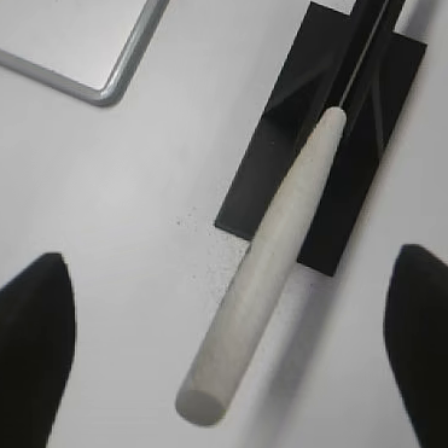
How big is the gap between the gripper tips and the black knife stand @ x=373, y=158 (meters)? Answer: 0.248 meters.
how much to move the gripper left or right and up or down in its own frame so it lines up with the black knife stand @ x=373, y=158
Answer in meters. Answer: Right: 0.088 meters and down: 0.064 meters.
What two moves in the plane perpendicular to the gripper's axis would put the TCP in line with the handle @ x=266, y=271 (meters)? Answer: Right: 0.013 meters and down: 0.045 meters.
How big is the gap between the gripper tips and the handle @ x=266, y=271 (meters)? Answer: 0.090 meters.
